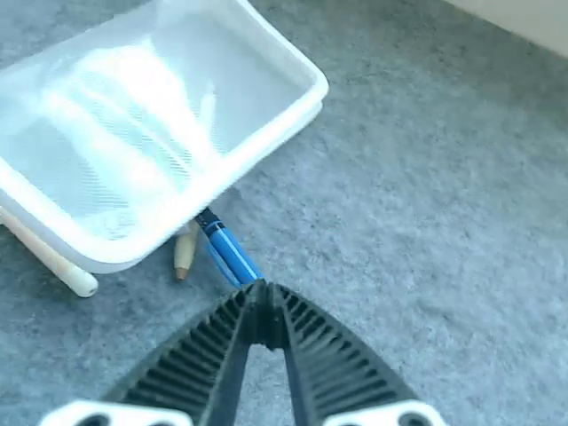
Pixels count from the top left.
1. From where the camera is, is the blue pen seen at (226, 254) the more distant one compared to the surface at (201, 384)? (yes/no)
Yes
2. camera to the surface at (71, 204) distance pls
Around 22.1 cm
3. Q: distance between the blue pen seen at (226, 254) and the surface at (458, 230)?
Around 16.5 cm
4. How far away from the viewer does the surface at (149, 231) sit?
Around 19.0 cm
